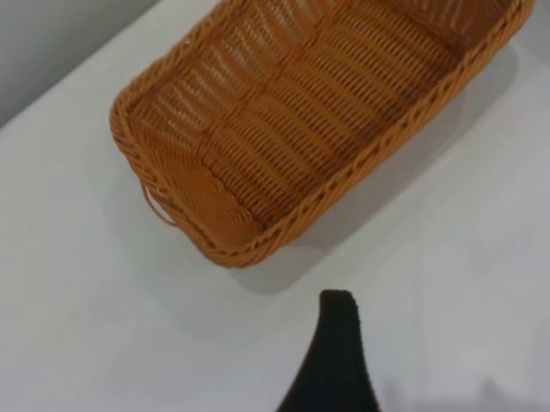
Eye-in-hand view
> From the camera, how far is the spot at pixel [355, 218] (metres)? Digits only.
0.495
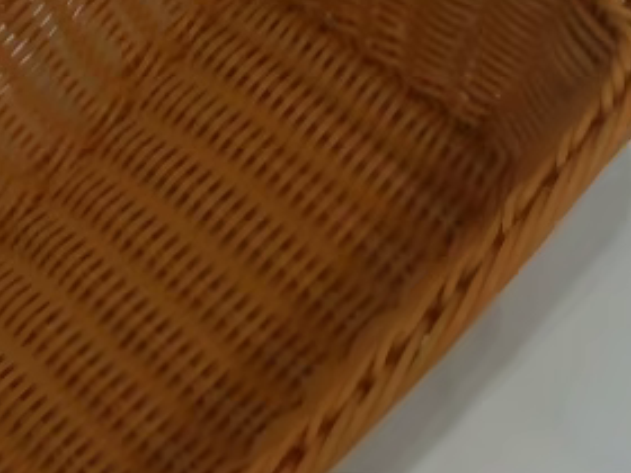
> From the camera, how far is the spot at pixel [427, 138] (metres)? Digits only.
0.529
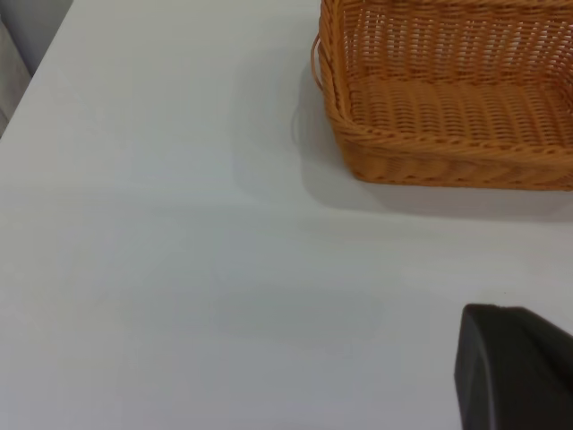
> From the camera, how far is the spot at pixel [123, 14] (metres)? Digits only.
0.642
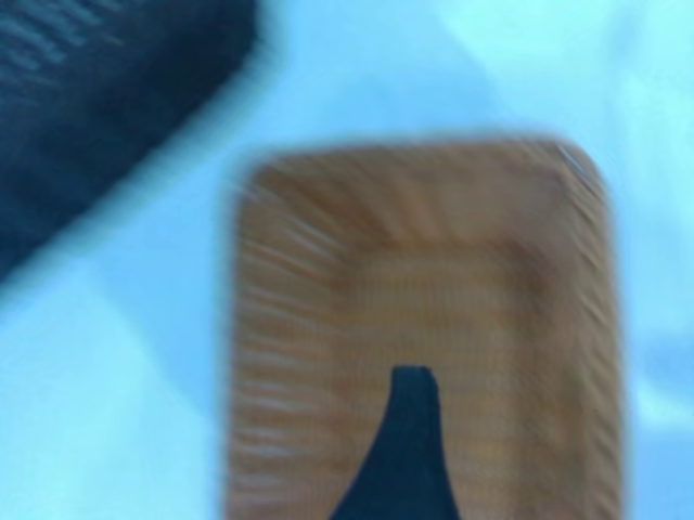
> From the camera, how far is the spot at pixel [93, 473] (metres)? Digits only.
0.510
